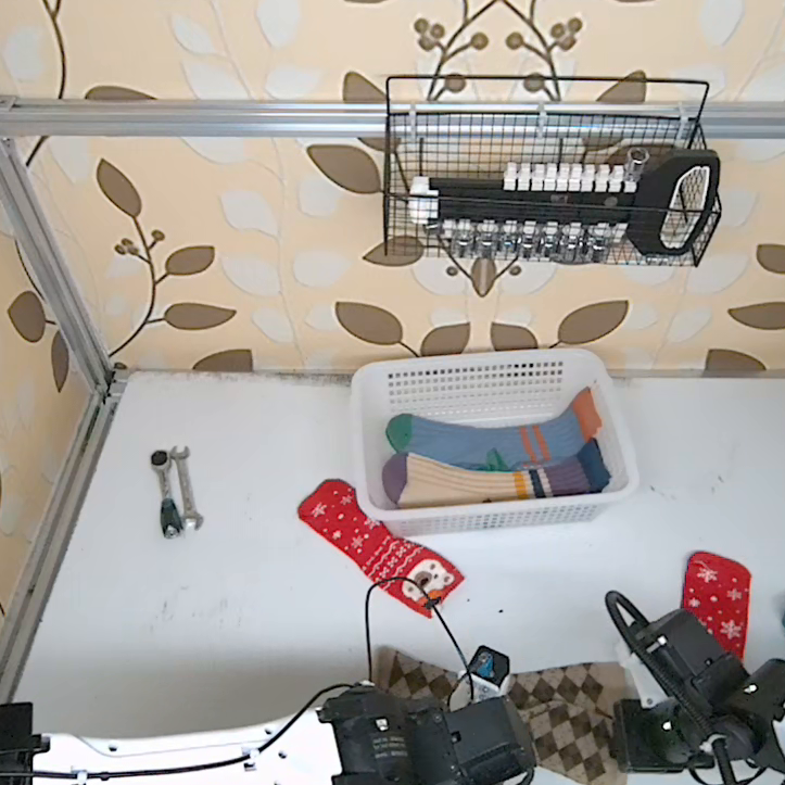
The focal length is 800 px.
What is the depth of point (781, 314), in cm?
117.9
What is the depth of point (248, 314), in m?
1.18
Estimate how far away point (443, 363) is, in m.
1.11
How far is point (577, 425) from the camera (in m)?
1.10
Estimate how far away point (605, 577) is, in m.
1.01
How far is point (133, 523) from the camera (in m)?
1.05
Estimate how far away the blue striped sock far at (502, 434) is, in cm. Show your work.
Endpoints: (400, 449), (603, 420)
Real size ≈ 28.2 cm
Size in pixels = √((603 - 400)² + (449 - 420)²) = 205 px
Distance = focal length · real size / size in pixels = 800 · 28.2 / 205 = 110.0 cm
